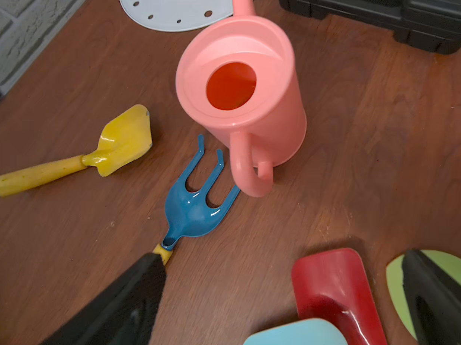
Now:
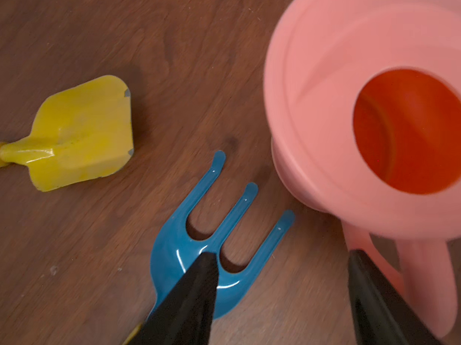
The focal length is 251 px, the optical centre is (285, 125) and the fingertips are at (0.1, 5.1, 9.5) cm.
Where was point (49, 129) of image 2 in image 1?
[107, 143]
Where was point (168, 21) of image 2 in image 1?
[171, 70]
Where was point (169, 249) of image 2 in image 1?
[175, 200]
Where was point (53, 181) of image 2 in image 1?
[109, 169]
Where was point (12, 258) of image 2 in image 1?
[90, 220]
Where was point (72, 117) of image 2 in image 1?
[119, 134]
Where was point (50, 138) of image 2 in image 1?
[108, 149]
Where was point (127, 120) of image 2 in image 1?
[147, 128]
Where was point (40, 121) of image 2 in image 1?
[102, 139]
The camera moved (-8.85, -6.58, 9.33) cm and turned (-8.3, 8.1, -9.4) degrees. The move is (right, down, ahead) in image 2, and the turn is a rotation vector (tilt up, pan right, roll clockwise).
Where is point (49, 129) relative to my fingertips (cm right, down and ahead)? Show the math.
Same point in image 1: (107, 143)
Lens distortion: small
Without the rotation = (107, 143) rotated by (8.3, -8.1, 9.4) degrees = (48, 70)
Shift in y = 70 - 129 = -59 px
Pixels from centre = 70 - 125 = -55 px
Depth = (focal length * move down - pixels from centre * move ahead) / shift = (251 * (-6.58) - (-55) * 9.33) / (-59) = (-1651.58 - (-513.15)) / (-59) = -1138.43 / (-59) = 19.3 cm
Right of the camera = (x - centre x) * depth / focal length = (49 - 285) * 19.3 / 251 = -18.1 cm
Down from the camera = (y - centre y) * depth / focal length = (129 - 125) * 19.3 / 251 = 0.3 cm
Offset = (right, down, depth) - fingertips = (-18.1, 0.3, 19.3) - (0.1, 5.1, 9.5) = (-18.2, -4.8, 9.8) cm
Would the fingertips close on that exact spot? no
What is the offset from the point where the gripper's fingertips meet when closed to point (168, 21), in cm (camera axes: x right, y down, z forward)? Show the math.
Same point in image 1: (171, 70)
Lens distortion: small
Without the rotation = (171, 70) rotated by (8.3, -8.1, 9.4) degrees = (133, 0)
Shift in x = 133 - 168 = -35 px
Pixels from centre = 133 - 285 = -152 px
Depth = (focal length * move right - pixels from centre * move ahead) / shift = (251 * (-8.85) - (-152) * 9.33) / (-35) = (-2221.35 - (-1418.16)) / (-35) = -803.19 / (-35) = 22.9 cm
Right of the camera ~ -10.7 cm
Down from the camera ~ -8.8 cm
Offset = (right, down, depth) - fingertips = (-10.7, -8.8, 22.9) - (0.1, 5.1, 9.5) = (-10.8, -13.9, 13.4) cm
Would the fingertips close on that exact spot? no
